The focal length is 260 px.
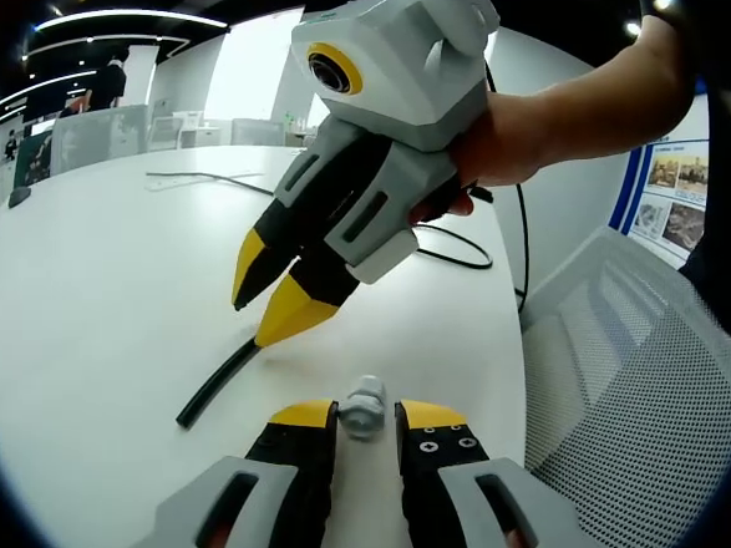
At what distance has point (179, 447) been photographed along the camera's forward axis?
3.03 inches

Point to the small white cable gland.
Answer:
(363, 404)

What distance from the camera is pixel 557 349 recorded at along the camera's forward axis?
22.5cm

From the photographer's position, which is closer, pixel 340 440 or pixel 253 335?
pixel 340 440

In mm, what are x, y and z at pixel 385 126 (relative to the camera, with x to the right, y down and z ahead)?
(9, -65, 103)

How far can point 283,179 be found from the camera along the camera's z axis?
5.50 inches

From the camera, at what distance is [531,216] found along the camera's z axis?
6.948 feet

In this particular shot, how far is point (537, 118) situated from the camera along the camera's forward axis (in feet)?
0.345

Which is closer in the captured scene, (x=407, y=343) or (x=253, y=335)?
(x=253, y=335)

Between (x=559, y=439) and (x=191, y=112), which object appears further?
(x=191, y=112)

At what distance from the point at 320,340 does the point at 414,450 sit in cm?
11.1

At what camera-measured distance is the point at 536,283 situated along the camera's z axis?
2.300m

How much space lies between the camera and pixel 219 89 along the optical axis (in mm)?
3115

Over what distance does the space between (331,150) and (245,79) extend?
438.3 cm

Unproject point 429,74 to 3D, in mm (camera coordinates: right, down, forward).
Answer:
(22, -71, 71)

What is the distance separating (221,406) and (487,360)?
7.66 inches

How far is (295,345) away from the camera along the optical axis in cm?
15.9

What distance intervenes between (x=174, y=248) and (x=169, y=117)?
11.367 ft
